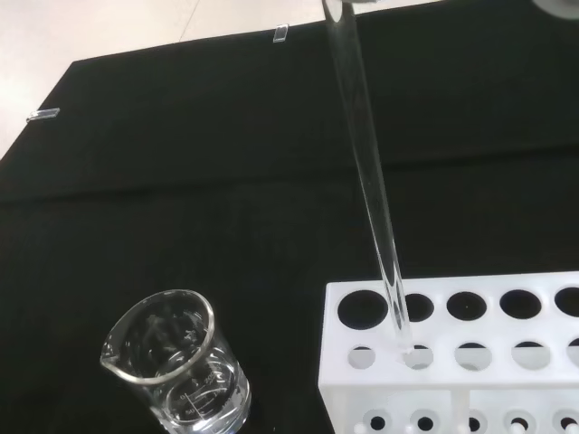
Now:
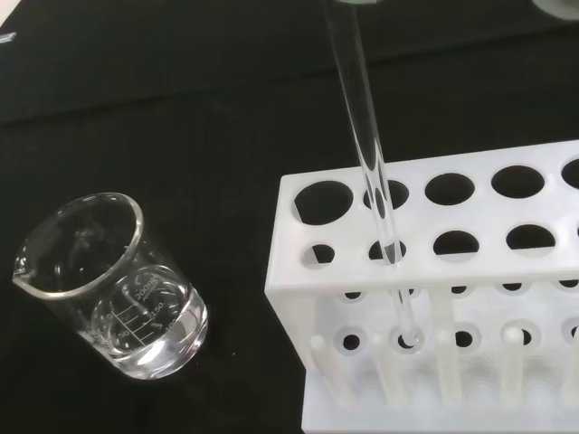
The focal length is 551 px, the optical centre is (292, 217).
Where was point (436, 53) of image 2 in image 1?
[444, 162]
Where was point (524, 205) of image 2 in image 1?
[525, 325]
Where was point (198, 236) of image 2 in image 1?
[239, 317]
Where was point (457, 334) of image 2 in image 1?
[469, 421]
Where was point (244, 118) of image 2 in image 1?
[277, 209]
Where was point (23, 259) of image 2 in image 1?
[109, 345]
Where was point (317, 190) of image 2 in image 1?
[356, 296]
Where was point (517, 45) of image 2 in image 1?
[514, 161]
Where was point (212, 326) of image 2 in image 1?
[254, 403]
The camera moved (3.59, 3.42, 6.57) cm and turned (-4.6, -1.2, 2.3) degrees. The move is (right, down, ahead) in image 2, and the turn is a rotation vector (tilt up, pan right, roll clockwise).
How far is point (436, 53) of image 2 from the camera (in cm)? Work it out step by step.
Match in image 1: (444, 162)
Lens distortion: small
With the camera's turn undone = (444, 162) rotated by (4.6, 1.2, -2.3) degrees = (455, 110)
Shift in y = 110 - 53 = 57 px
Pixels from centre = 110 - 217 = -107 px
Depth = (focal length * move down - pixels from centre * move ahead) / shift = (551 * 3.42 - (-107) * 6.57) / 57 = (1884.42 - (-702.99)) / 57 = 2587.41 / 57 = 45.4 cm
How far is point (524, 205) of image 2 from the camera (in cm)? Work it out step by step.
Match in image 1: (525, 325)
Lens distortion: small
With the camera's turn undone = (525, 325) rotated by (4.6, 1.2, -2.3) degrees = (539, 271)
Shift in y = 271 - 205 = 66 px
Pixels from centre = 271 - 217 = 54 px
Depth = (focal length * move down - pixels from centre * move ahead) / shift = (551 * 3.42 - 54 * 6.57) / 66 = (1884.42 - 354.78) / 66 = 1529.64 / 66 = 23.2 cm
